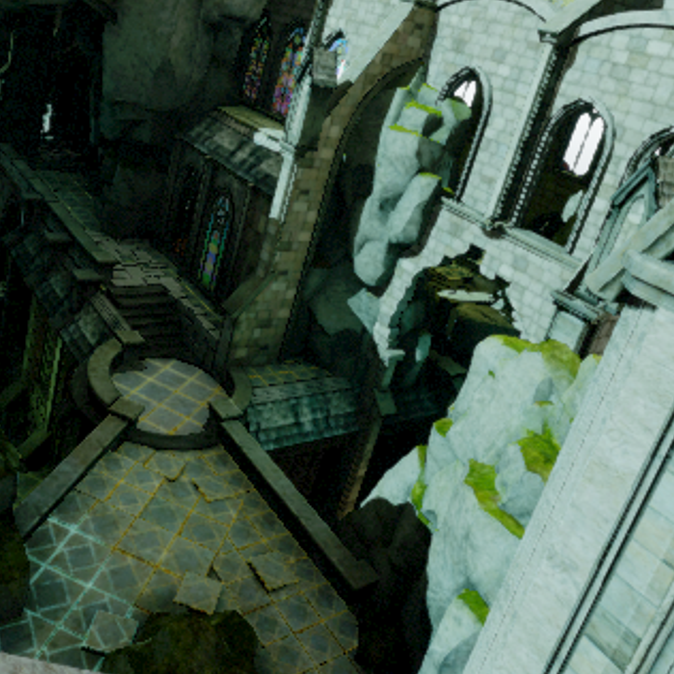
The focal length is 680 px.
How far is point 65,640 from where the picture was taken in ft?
52.0

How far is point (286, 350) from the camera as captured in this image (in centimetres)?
2835

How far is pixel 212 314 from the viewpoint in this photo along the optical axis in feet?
93.2

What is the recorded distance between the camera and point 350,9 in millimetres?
27030

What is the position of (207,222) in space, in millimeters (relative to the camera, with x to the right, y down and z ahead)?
(-5819, -5161, 29528)

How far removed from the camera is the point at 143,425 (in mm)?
23314

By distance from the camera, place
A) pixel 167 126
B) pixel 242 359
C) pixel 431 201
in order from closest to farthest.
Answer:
pixel 431 201 < pixel 242 359 < pixel 167 126

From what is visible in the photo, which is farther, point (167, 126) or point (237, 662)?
point (167, 126)

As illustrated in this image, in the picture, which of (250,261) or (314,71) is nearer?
(314,71)

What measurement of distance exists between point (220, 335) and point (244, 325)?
1.17 m

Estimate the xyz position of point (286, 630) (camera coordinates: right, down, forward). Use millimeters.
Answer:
(-1385, 7016, 18255)

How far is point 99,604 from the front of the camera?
16.9 metres

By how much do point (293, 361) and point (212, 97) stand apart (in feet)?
41.8

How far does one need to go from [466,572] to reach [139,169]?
2391cm

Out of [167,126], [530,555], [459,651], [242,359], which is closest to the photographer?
[530,555]

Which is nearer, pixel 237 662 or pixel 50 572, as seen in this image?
pixel 237 662

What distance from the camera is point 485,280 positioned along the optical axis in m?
41.5

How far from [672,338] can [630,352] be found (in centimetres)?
48

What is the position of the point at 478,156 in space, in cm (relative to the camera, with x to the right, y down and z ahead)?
(480, -633, 2351)

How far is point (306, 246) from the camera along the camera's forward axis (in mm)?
25991

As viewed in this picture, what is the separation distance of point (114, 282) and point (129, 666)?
17.5 m

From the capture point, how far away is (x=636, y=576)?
6.19 m

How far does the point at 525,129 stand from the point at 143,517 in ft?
53.4
